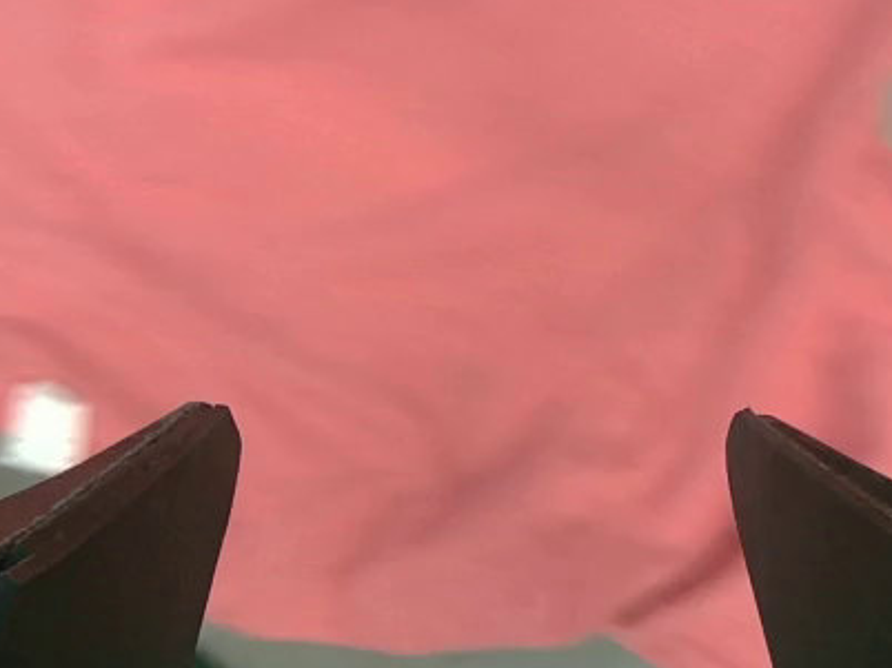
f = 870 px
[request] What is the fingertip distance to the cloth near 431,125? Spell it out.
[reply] seven inches
